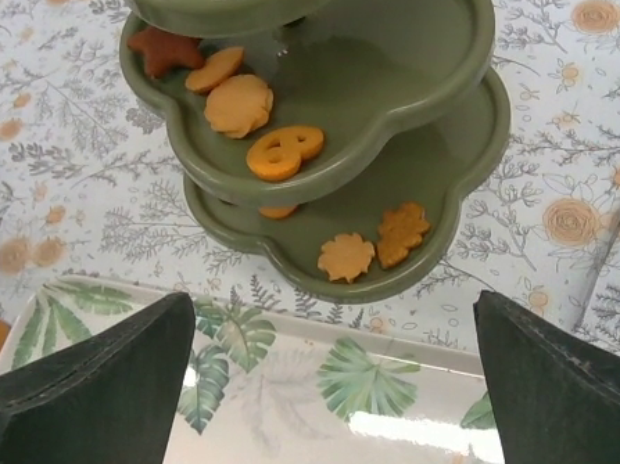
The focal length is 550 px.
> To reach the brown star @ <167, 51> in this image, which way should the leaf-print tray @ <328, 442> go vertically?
up
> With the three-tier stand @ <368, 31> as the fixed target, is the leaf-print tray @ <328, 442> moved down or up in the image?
up
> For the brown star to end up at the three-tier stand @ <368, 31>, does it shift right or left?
right
